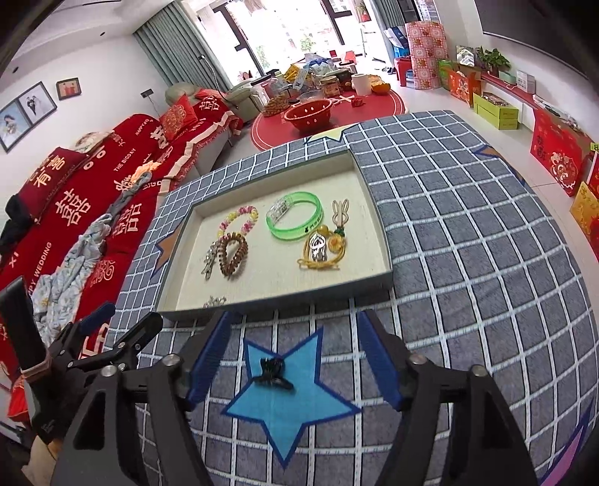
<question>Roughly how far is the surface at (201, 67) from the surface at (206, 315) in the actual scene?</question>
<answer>348.6cm.</answer>
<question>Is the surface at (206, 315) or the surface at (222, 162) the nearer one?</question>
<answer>The surface at (206, 315).</answer>
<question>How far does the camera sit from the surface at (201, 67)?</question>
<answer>217.6cm.</answer>
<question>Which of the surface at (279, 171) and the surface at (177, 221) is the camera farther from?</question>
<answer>The surface at (177, 221).</answer>
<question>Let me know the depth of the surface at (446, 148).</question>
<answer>27.7cm.</answer>
